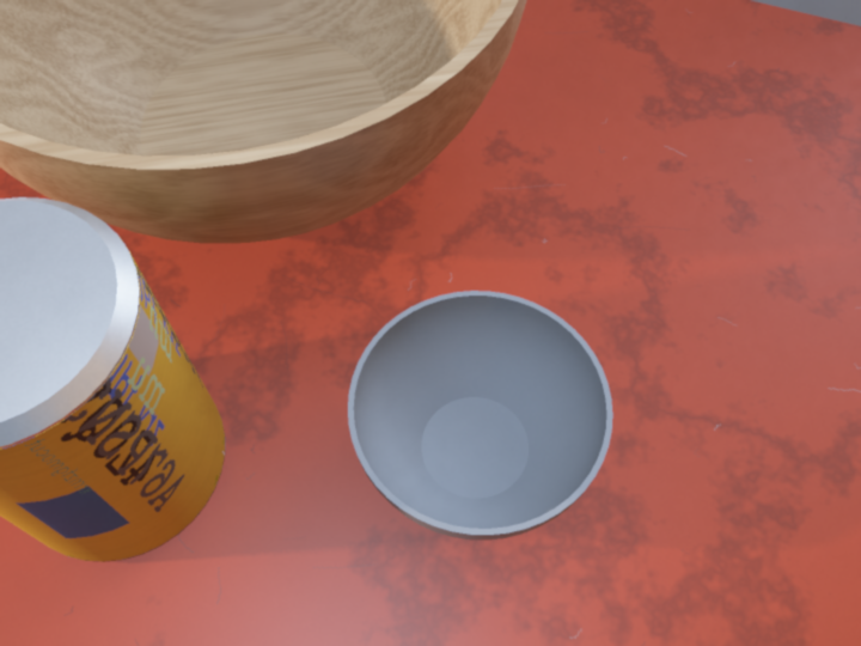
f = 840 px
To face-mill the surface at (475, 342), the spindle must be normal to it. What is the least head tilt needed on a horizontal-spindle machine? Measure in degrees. 33
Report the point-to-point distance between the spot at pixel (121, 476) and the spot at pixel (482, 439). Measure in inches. 5
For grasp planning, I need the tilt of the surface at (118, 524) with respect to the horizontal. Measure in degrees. 90
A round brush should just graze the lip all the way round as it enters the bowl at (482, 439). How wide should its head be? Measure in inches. 3
